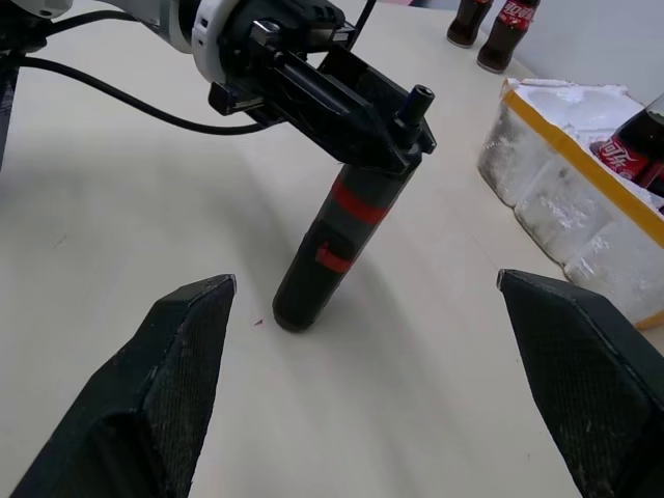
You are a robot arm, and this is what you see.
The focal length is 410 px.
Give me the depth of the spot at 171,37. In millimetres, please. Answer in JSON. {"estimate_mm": 217}
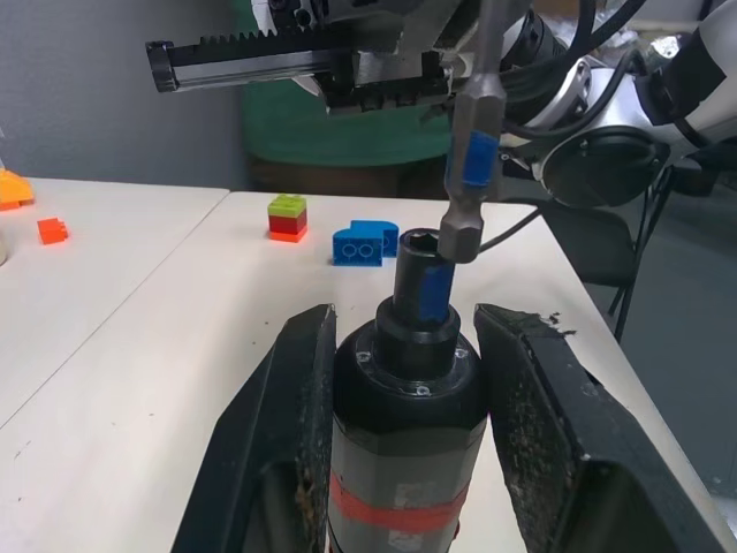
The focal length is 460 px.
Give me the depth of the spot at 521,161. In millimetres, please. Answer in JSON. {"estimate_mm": 299}
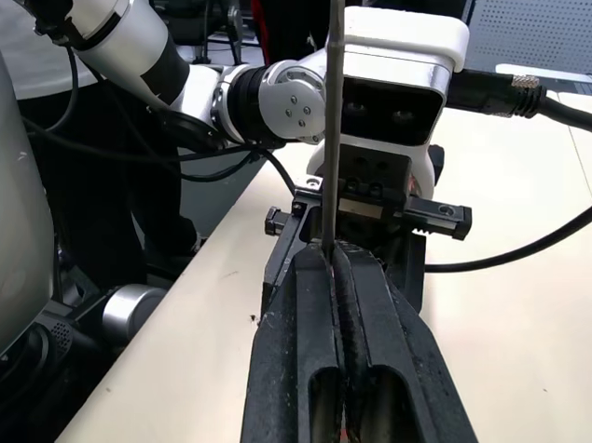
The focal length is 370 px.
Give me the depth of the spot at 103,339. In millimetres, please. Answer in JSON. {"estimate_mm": 382}
